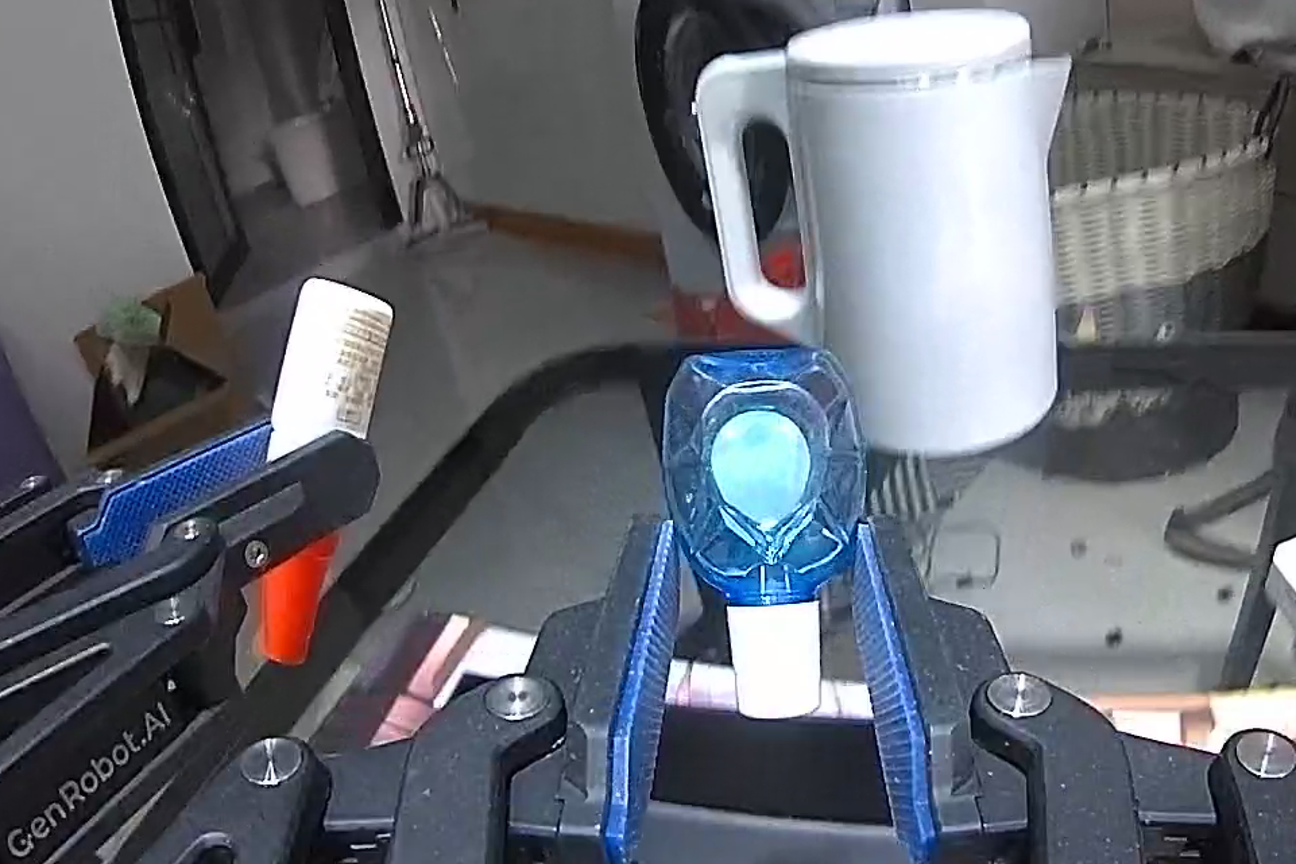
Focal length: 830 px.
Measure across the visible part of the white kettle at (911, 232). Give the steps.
Physical size ≈ 19.2 cm
Opposite edges: (718, 232), (1051, 232)
Apparent size = 1051 − 718 = 333 px
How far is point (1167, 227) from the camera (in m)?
0.833
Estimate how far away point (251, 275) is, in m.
2.392
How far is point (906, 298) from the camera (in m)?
0.424
